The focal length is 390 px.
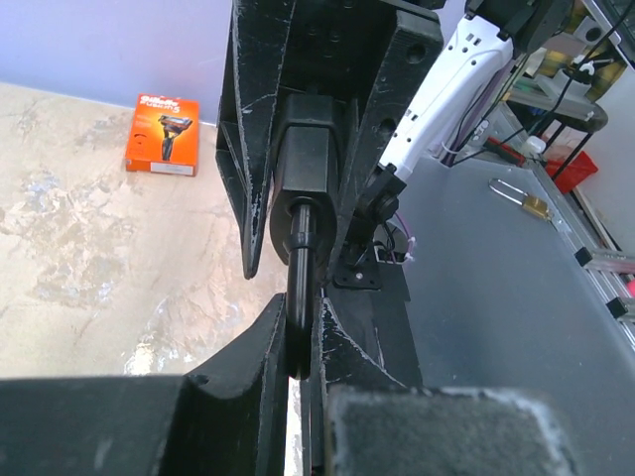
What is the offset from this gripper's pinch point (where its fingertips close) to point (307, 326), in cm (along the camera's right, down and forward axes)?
(0.3, 0.0, -3.6)

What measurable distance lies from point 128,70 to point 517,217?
771mm

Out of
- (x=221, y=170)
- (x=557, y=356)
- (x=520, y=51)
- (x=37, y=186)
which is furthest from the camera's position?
(x=557, y=356)

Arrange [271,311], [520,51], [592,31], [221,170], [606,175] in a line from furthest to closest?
1. [606,175]
2. [592,31]
3. [520,51]
4. [221,170]
5. [271,311]

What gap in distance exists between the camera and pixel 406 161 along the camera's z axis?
0.472m

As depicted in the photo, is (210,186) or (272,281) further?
(210,186)

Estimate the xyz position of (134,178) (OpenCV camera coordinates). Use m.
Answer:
(-0.276, -0.091, 0.560)

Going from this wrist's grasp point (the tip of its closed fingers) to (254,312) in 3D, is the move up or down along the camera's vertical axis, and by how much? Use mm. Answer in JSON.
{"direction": "down", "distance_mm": 63}

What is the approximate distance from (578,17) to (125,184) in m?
0.828

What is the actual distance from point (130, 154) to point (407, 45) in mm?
518

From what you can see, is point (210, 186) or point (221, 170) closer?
point (221, 170)

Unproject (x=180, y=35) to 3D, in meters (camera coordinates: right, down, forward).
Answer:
(-0.236, -0.338, 0.628)

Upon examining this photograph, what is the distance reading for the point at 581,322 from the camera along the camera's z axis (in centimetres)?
61.4

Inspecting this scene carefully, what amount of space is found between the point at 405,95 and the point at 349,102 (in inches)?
1.01

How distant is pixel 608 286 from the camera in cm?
70.0

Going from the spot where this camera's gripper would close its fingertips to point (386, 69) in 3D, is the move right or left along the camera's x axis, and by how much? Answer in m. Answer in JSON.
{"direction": "right", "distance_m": 0.034}

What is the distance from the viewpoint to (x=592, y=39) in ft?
2.336

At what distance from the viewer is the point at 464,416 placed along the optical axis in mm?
32

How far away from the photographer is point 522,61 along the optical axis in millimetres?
702

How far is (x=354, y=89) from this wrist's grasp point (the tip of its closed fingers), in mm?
99

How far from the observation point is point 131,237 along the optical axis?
0.494 metres

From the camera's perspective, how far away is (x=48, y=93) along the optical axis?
0.630m

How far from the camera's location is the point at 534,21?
0.408 m

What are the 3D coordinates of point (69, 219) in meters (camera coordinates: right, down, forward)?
(-0.321, -0.027, 0.484)

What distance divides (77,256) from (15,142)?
0.233 meters

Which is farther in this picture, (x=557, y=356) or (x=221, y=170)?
(x=557, y=356)

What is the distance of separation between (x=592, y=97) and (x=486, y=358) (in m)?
1.201
